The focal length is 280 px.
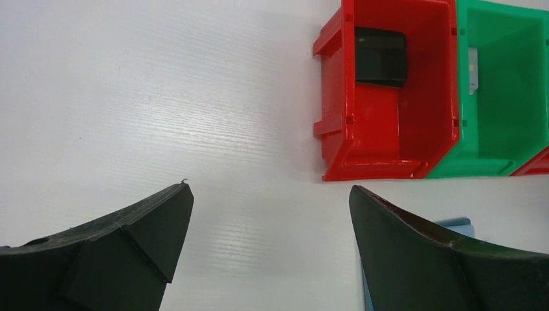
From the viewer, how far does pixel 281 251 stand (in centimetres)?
30.0

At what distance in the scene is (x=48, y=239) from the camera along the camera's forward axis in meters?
0.076

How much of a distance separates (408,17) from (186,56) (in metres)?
0.231

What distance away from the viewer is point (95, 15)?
26.0 centimetres

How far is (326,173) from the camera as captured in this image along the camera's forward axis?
276 mm

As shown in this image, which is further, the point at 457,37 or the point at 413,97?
the point at 413,97

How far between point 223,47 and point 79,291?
0.868 feet

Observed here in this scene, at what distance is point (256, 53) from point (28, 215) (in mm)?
261

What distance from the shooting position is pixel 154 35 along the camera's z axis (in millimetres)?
272

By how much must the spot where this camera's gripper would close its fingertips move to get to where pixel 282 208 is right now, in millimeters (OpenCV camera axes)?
(9, 37, 152)

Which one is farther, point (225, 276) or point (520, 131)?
point (520, 131)

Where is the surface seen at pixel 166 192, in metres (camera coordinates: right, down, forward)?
(-0.050, 0.015, 0.126)

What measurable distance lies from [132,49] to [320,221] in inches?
10.21

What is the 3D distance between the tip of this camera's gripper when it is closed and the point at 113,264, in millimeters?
82

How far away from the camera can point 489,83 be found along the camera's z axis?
13.87 inches

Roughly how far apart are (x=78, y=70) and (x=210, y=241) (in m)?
0.203

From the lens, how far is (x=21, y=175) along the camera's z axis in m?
0.245

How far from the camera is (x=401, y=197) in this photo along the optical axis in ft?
1.105

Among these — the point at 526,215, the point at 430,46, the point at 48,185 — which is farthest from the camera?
the point at 526,215

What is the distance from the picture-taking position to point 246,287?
29.1cm

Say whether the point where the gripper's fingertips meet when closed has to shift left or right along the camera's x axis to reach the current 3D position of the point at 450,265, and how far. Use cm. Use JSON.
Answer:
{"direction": "right", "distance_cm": 4.2}

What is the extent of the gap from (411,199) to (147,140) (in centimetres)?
30.4

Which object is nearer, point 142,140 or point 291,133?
point 142,140

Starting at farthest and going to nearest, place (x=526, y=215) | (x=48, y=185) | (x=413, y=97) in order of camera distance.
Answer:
(x=526, y=215)
(x=413, y=97)
(x=48, y=185)

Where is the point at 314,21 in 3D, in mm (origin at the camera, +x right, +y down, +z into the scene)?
(40, -153, 312)

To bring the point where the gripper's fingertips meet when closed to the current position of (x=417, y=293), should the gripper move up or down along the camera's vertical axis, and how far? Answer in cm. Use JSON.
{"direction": "down", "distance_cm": 2.0}

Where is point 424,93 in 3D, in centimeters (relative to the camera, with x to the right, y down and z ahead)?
(15.5, -6.9, 29.7)
